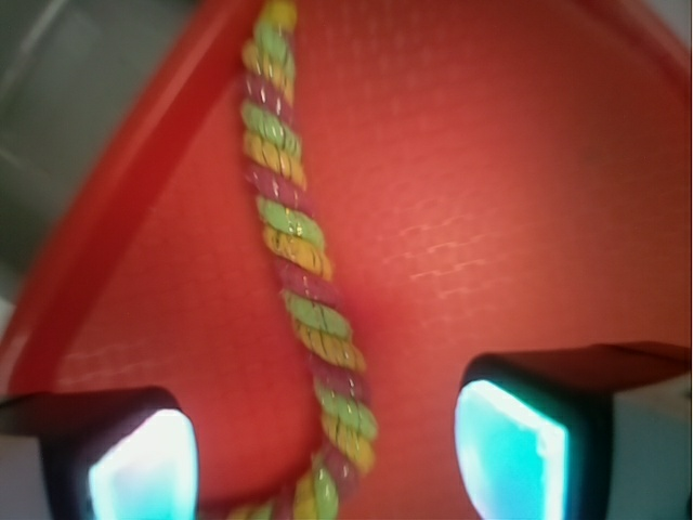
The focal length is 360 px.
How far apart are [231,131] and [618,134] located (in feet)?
0.449

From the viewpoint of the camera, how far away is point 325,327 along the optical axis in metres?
0.112

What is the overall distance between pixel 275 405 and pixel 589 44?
0.559 feet

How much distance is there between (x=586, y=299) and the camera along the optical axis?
120 mm

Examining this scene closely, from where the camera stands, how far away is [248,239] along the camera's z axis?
0.117 metres

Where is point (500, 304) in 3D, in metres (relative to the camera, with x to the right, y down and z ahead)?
(0.058, 0.013, 0.119)

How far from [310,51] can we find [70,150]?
9.3cm

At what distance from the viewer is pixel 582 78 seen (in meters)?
0.119

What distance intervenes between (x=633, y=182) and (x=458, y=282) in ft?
0.249

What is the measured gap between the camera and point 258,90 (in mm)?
112

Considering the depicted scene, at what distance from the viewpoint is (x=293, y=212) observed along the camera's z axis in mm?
111

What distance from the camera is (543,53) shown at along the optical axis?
0.390 feet

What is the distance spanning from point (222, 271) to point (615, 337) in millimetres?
140

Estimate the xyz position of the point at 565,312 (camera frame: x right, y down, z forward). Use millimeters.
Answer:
(82, 16, 120)

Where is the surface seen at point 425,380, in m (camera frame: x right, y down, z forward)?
(0.032, 0.039, 0.119)

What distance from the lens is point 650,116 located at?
0.120 metres

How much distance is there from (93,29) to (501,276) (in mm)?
173

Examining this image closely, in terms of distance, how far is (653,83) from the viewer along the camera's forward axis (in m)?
0.119
